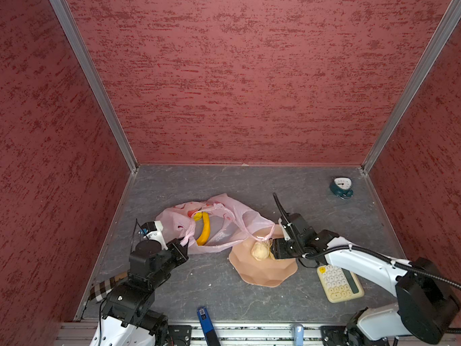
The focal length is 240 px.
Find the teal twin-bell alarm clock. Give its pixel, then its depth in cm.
(341, 187), 110.1 cm
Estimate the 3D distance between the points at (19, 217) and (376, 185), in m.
1.38
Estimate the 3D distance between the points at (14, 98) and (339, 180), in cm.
115.4
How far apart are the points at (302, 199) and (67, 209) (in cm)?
90.8
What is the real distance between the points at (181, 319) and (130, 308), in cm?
33.9
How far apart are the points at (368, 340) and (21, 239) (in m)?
0.94
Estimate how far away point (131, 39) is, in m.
0.82
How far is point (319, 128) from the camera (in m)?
1.10
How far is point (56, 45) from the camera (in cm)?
74.4
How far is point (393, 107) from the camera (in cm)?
101.8
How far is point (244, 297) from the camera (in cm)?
83.8
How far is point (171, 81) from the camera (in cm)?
93.0
